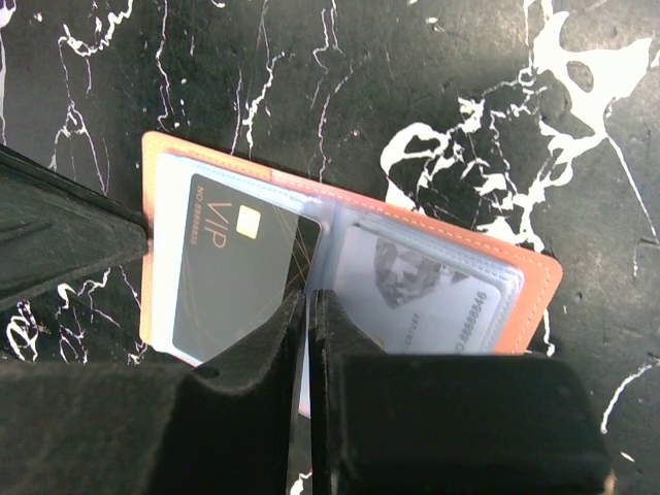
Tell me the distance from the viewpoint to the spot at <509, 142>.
4.6 in
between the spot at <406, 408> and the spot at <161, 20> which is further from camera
the spot at <161, 20>
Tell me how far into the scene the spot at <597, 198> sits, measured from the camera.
4.5 in
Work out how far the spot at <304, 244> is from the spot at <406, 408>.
4.4 in
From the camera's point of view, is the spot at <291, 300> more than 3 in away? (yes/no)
yes
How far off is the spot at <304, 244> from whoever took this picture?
5.7 in
